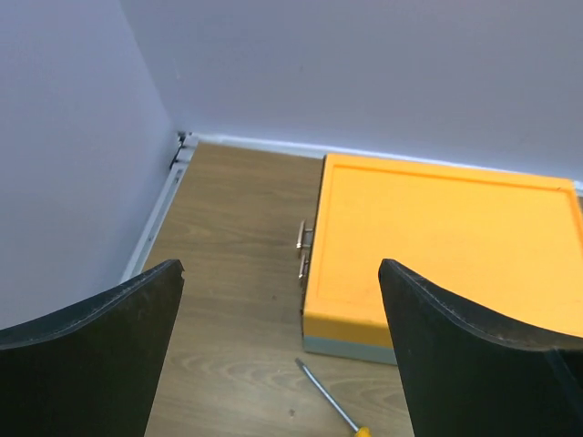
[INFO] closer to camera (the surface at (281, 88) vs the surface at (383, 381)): the surface at (383, 381)
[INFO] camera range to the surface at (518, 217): 31.4 cm
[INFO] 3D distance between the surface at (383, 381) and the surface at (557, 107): 38.5 cm
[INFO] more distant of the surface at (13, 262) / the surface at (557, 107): the surface at (557, 107)
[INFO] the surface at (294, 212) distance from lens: 49.3 cm
